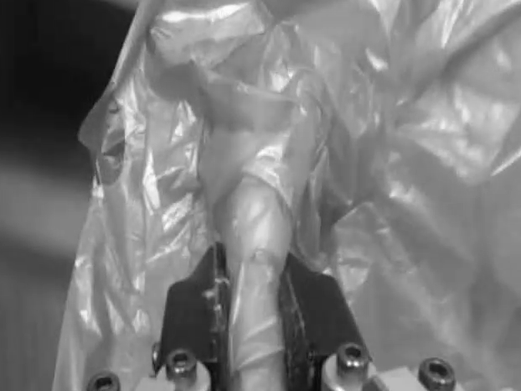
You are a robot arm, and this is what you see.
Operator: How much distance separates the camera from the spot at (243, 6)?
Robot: 15.5 cm.
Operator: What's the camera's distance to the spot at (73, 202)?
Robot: 44.9 cm.
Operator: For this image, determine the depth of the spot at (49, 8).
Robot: 58.2 cm.
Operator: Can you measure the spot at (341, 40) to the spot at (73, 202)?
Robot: 38.3 cm.
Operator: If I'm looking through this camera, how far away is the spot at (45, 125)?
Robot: 51.1 cm.
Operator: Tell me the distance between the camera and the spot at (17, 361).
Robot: 37.8 cm.
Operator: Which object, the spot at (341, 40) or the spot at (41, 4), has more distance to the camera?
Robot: The spot at (41, 4).
